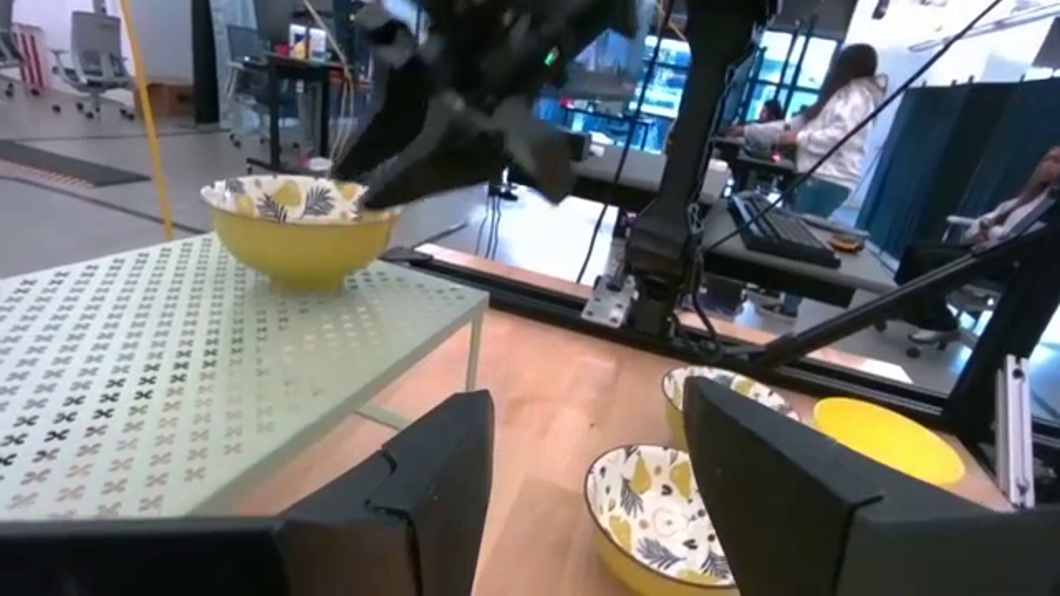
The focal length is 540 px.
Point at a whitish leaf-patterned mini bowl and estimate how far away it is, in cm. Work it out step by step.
Position in the image: (302, 224)
Edges: (213, 224), (387, 240)
Size in pixels = sqrt((387 - 213)^2 + (240 - 224)^2) = 175 px
Real size: about 9.7 cm
Distance = focal length * real size / size in pixels = 540 * 9.7 / 175 = 29.9 cm
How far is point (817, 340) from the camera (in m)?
0.61
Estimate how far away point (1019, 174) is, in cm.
330.9
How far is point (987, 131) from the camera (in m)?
3.55
